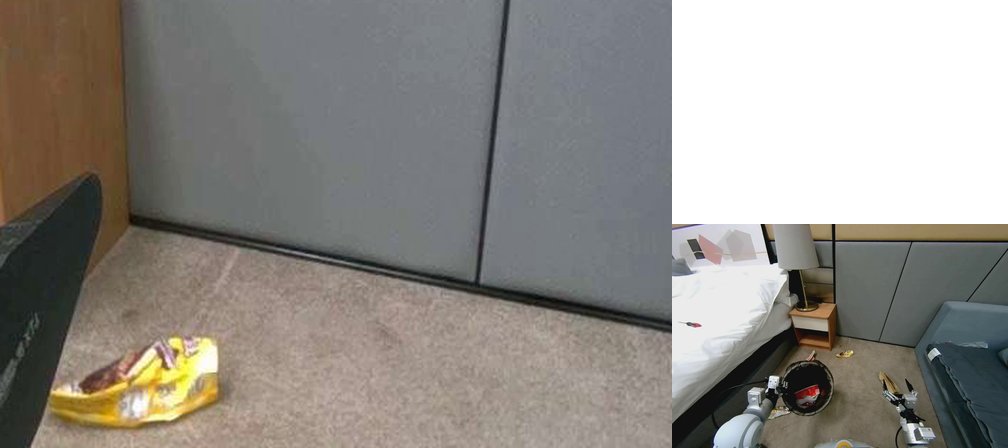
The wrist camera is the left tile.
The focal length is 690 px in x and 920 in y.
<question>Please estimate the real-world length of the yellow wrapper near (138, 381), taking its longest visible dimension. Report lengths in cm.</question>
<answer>~16.3 centimeters</answer>
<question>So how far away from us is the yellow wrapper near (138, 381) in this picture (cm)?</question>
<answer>~74.0 centimeters</answer>
